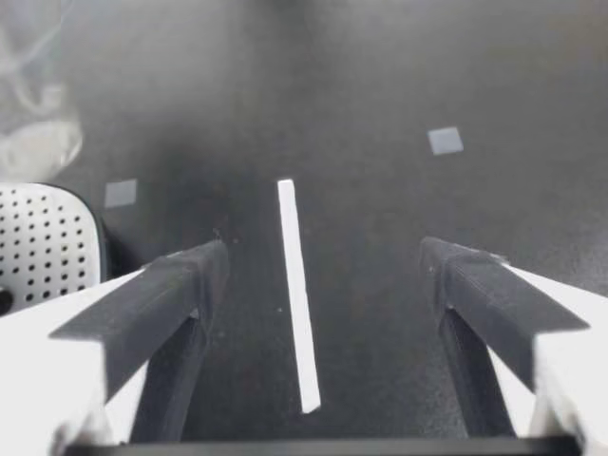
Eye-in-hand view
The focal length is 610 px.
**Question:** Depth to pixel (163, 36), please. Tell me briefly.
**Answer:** Around 44.2 centimeters.

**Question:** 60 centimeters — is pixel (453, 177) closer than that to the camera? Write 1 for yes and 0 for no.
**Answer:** 1

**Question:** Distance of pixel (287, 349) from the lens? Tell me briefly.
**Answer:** That's 32.5 centimeters.

